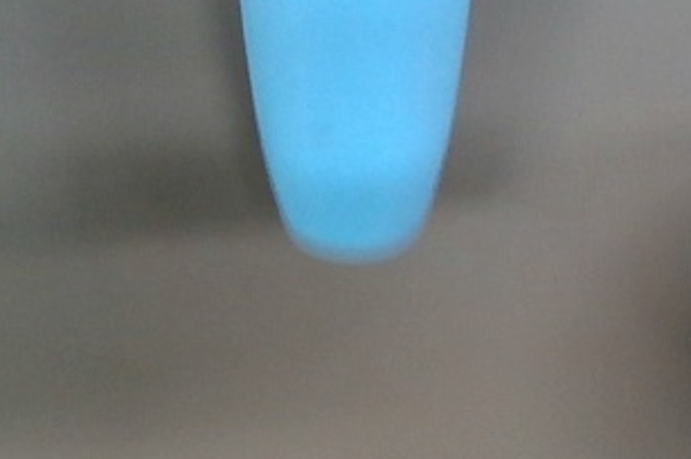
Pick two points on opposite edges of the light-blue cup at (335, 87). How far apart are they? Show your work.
Real span ~ 6.9 cm
Opposite edges: (253, 87), (458, 87)
Apparent span = 458 - 253 = 205 px
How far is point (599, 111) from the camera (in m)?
0.34
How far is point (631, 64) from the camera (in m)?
0.33
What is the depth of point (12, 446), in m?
0.41
